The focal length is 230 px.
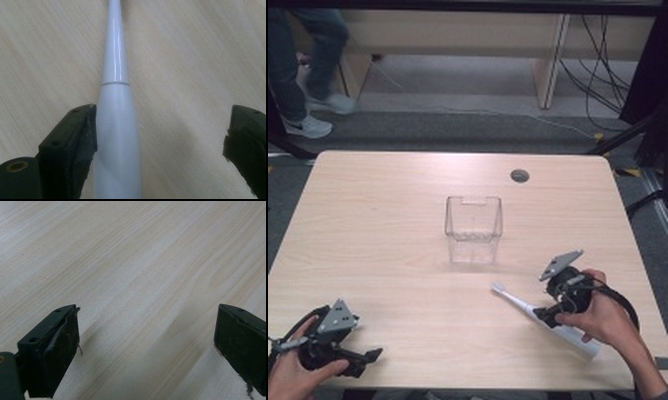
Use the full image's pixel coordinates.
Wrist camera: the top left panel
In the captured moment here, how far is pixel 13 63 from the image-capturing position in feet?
0.468

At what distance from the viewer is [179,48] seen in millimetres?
147

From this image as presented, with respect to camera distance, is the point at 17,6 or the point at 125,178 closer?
the point at 125,178

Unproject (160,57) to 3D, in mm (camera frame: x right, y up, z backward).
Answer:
(18, 27, -146)

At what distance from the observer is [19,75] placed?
14.1 cm

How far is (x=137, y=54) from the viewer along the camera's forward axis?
146mm

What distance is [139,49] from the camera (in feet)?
0.480

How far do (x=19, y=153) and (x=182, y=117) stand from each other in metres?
0.099

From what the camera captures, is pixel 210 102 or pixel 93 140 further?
pixel 210 102

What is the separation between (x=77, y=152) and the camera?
0.073m

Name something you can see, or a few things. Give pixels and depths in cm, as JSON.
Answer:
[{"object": "electric toothbrush", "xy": [116, 135], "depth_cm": 9.8}]

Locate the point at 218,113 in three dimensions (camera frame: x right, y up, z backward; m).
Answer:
(0.054, -0.009, -0.141)

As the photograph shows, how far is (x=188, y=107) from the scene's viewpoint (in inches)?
5.54

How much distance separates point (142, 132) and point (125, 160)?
36 mm

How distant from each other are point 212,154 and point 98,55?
0.307 feet

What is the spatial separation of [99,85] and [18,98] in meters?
0.049

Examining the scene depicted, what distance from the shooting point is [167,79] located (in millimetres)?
143

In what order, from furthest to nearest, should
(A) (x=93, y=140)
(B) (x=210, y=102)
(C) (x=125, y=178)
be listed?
(B) (x=210, y=102), (C) (x=125, y=178), (A) (x=93, y=140)
